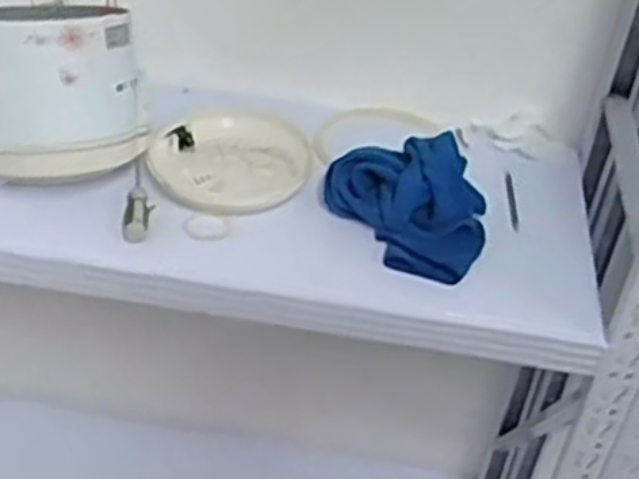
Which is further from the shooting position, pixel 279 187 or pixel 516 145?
pixel 516 145

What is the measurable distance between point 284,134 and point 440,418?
763 millimetres

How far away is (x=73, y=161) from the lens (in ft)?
3.587

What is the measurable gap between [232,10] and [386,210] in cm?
67.2

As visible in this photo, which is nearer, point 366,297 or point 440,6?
point 366,297

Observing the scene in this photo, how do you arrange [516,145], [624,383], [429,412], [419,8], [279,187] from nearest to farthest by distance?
[624,383] → [279,187] → [516,145] → [419,8] → [429,412]

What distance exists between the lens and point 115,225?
1102mm

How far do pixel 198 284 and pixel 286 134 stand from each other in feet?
0.809

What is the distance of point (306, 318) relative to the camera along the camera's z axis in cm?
107.3

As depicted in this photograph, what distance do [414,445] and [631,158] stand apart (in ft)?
2.745

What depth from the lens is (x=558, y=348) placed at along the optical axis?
1.007 metres

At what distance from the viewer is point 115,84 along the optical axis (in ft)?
3.494

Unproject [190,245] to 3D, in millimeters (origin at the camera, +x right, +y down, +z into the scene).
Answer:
(-158, 7, 1111)

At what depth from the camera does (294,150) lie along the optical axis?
1198 millimetres

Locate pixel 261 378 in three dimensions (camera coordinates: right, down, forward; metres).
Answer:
(-0.114, 0.275, 1.797)

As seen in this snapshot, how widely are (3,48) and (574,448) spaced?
80.9 cm

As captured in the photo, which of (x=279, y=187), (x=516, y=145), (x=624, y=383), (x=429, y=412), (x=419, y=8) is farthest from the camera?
(x=429, y=412)

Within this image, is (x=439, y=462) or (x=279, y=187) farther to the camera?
(x=439, y=462)

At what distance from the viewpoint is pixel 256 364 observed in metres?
1.784

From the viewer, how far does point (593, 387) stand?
40.57 inches

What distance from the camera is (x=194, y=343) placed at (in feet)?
5.852

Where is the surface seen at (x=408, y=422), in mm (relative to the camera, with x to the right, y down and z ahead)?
(173, 357, 1763)

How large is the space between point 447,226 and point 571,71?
393mm
